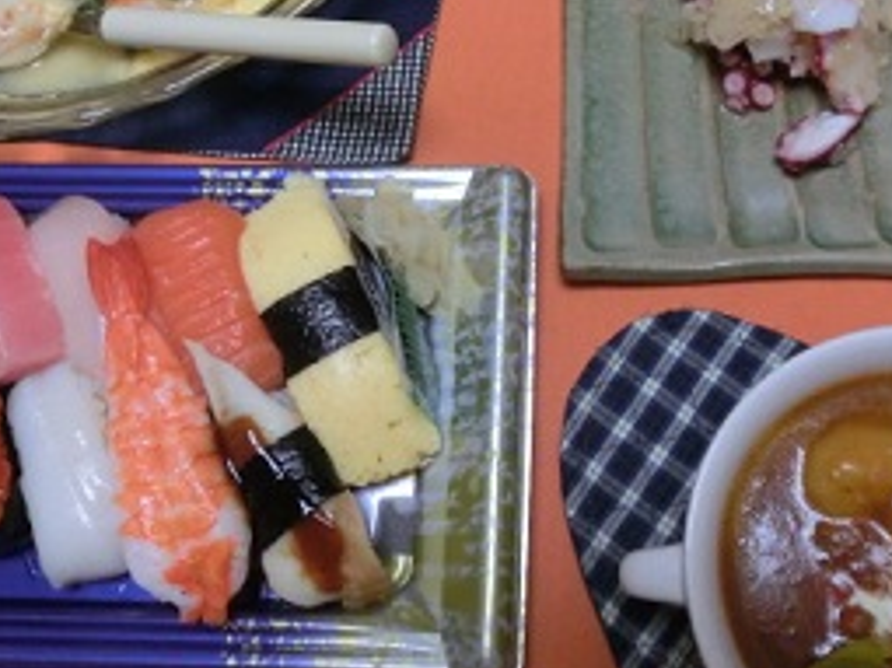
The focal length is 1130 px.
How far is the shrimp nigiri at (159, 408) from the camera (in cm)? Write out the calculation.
Opposite edges: (132, 240), (186, 620)
True span ~ 10.2 cm
Apparent span = sqrt((186 - 132)**2 + (620 - 240)**2) = 384 px
Distance = focal length * true span / apparent span = 1130 * 10.2 / 384 = 30.0 cm
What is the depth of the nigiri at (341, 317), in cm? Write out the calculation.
Opposite edges: (269, 200), (398, 478)
True span ~ 8.4 cm
Apparent span = sqrt((398 - 269)**2 + (478 - 200)**2) = 306 px
Distance = focal length * true span / apparent span = 1130 * 8.4 / 306 = 31.0 cm
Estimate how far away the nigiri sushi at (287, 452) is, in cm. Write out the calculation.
Opposite edges: (197, 342), (317, 608)
True span ~ 7.6 cm
Apparent span = sqrt((317 - 197)**2 + (608 - 342)**2) = 292 px
Distance = focal length * true span / apparent span = 1130 * 7.6 / 292 = 29.4 cm
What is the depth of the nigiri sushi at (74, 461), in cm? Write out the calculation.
Opposite edges: (47, 366), (87, 582)
True span ~ 5.8 cm
Apparent span = sqrt((87 - 47)**2 + (582 - 366)**2) = 220 px
Distance = focal length * true span / apparent span = 1130 * 5.8 / 220 = 29.8 cm
